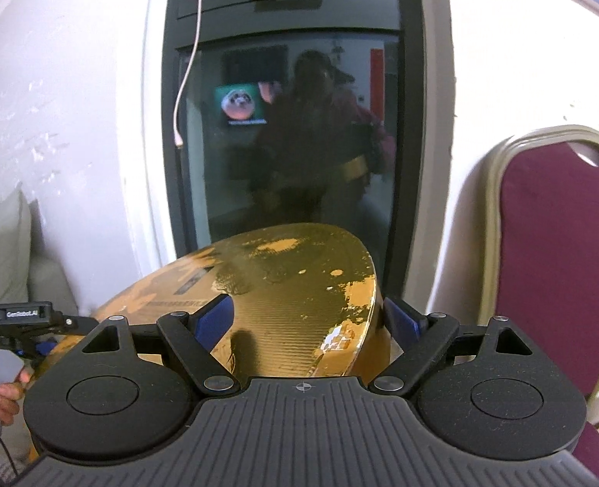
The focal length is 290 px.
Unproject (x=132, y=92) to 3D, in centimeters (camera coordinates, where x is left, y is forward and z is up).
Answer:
(30.2, 40.3, 26.8)

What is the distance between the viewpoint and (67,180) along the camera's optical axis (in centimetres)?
48.4

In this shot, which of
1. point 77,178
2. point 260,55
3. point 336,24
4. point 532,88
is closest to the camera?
point 532,88

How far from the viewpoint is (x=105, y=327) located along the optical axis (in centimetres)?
7.6

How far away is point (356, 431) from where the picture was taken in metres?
0.04

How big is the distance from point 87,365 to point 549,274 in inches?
18.02

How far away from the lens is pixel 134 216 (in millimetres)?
480

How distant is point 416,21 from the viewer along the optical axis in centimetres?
33.5

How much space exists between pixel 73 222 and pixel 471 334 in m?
0.74

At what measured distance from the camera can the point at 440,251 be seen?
1.254 ft

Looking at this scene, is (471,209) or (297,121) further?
(297,121)

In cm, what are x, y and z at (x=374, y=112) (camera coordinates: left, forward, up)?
(-12.3, 43.0, 21.5)

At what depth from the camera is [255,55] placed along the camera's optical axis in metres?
0.42

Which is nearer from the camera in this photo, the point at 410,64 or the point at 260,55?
the point at 410,64

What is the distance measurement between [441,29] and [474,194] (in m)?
0.25

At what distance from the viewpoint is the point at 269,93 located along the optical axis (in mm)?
450

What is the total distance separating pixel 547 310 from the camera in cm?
28.8

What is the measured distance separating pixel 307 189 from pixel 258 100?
185mm

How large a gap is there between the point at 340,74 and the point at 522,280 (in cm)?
41.8

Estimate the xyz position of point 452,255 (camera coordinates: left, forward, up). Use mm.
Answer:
(-219, 372, -18)

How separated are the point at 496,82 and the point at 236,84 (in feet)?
1.39

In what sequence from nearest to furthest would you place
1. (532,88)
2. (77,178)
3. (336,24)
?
(532,88) → (336,24) → (77,178)

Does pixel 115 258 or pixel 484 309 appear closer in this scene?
pixel 484 309
